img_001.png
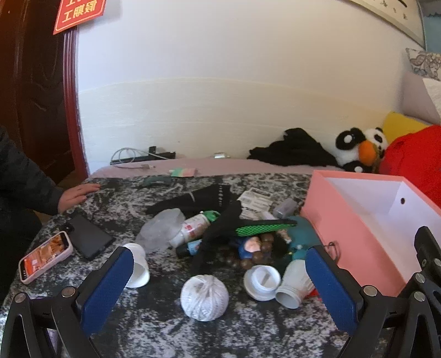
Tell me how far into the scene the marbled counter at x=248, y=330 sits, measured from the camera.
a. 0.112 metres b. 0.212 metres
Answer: b
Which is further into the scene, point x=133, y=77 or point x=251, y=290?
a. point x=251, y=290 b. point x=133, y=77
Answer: b
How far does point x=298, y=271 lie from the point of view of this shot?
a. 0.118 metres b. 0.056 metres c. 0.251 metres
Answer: c
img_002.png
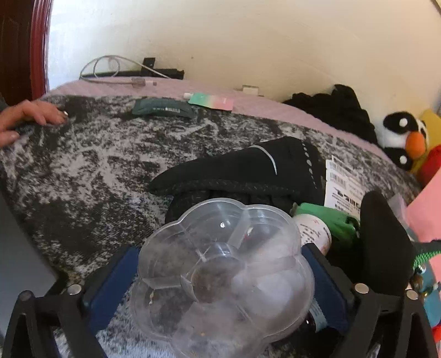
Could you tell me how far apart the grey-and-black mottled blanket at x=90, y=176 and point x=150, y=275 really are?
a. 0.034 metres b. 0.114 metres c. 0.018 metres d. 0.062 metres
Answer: b
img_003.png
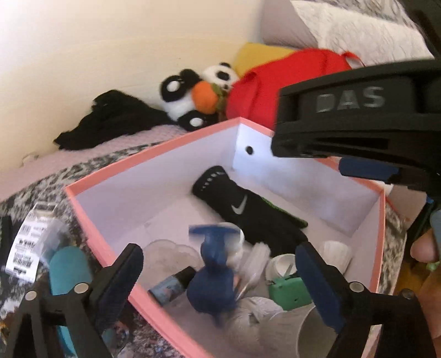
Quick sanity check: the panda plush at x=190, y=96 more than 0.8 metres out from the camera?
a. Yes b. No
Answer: b
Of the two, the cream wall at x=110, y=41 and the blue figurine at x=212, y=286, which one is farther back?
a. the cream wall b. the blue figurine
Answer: a
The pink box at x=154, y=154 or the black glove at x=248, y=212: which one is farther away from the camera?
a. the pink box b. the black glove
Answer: b
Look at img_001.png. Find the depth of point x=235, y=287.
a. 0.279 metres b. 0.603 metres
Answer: a
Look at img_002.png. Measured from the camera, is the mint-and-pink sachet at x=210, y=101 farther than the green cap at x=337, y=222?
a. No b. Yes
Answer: b
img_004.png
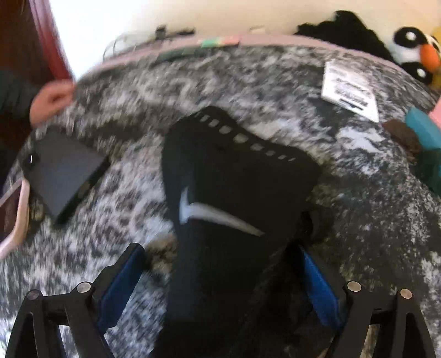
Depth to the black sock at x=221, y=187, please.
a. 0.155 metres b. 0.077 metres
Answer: b
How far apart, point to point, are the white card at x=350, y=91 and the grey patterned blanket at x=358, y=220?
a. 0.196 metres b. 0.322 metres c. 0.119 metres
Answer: a
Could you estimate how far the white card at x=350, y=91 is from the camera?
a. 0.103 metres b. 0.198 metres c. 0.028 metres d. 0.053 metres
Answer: b
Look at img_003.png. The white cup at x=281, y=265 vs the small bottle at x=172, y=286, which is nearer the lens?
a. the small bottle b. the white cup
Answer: a
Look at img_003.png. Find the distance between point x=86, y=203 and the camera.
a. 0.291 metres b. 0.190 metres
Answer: b
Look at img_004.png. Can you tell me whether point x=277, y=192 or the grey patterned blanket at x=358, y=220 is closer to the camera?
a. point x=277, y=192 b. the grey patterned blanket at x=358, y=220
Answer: a
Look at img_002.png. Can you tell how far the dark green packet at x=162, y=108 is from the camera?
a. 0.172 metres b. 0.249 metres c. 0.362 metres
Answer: b
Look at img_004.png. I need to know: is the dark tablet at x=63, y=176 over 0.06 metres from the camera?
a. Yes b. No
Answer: a
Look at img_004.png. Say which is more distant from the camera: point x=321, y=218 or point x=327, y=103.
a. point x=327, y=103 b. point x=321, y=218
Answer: a
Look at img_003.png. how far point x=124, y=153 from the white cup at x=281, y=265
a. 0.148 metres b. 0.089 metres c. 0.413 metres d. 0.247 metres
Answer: c
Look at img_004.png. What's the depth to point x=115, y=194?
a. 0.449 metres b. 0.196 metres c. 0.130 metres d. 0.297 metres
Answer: c
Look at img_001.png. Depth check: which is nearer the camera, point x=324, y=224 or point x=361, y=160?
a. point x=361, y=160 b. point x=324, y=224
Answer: b
